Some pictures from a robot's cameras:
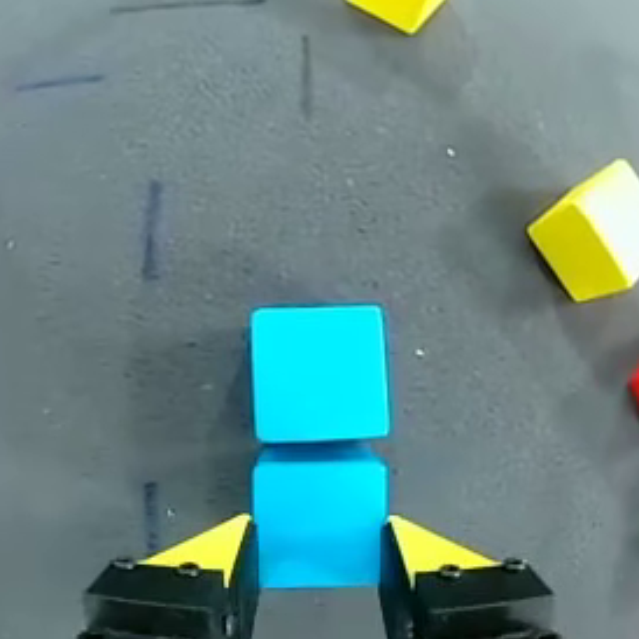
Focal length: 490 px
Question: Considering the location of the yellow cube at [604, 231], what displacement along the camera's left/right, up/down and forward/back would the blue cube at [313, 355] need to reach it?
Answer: Right: 0.08m, up: 0.03m, forward: 0.01m

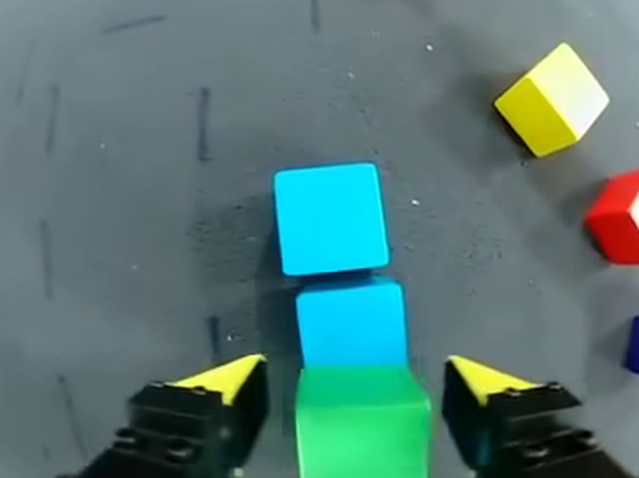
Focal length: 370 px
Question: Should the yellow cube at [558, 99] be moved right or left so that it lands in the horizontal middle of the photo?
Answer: Left

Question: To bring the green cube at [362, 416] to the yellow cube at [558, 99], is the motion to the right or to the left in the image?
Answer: Right

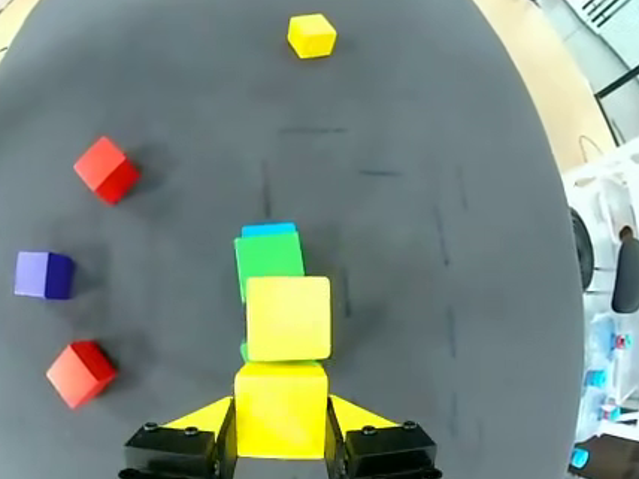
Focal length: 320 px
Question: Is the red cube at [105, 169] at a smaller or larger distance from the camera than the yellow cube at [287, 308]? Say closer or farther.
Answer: Farther

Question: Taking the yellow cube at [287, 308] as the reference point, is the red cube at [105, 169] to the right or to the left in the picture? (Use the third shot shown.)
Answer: Left

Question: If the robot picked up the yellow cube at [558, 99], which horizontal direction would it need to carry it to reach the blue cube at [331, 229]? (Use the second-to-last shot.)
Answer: Left

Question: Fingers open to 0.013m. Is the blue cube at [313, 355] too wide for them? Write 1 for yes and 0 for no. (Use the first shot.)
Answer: 1

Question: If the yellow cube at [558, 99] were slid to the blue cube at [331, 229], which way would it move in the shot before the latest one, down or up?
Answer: Down

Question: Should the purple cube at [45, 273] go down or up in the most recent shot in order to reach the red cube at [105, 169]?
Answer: Up

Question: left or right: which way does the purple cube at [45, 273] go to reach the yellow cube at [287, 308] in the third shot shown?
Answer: Right

